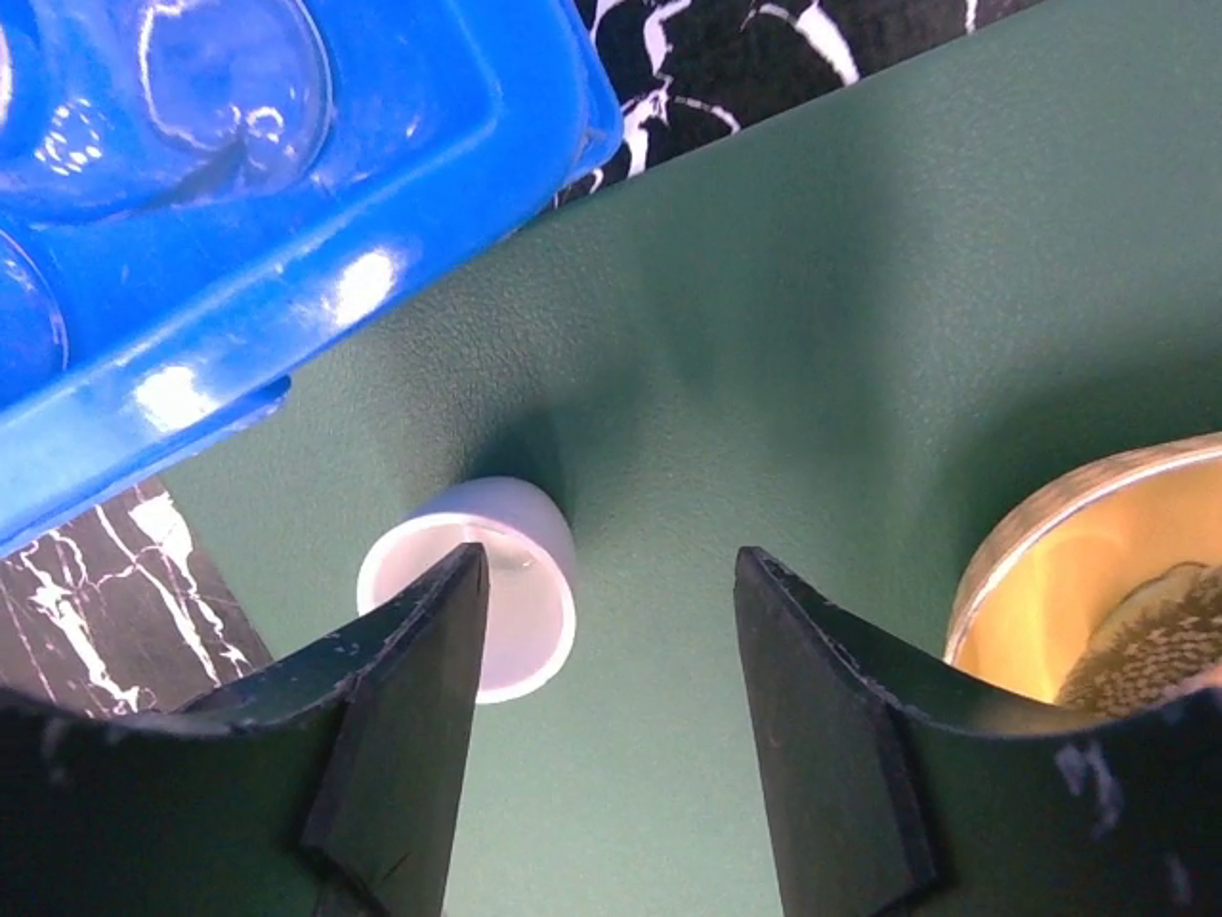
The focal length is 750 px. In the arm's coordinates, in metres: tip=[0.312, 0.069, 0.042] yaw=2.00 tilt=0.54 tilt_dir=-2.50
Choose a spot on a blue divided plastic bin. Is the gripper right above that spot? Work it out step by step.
Blue divided plastic bin: at (235, 176)
Spot straight below the gripper: (627, 502)
Error right in the image: about -0.083 m
Error up in the image: about 0.074 m
Image right, in the arm's axes = (cos(yaw), sin(yaw)) = (cos(2.00), sin(2.00)) = (-0.416, 0.909)
Image up, in the arm's axes = (-sin(yaw), cos(yaw)) = (-0.909, -0.416)
Move = error right * image right + error up * image up = -0.083 * (-0.416, 0.909) + 0.074 * (-0.909, -0.416) = (-0.033, -0.106) m
Goal = tip + move = (0.312, 0.069) + (-0.033, -0.106) = (0.279, -0.037) m
Distance to move = sqrt((-0.033)^2 + (-0.106)^2) = 0.111 m
Lined up (within 0.02 m)? 0.111 >= 0.02, so no
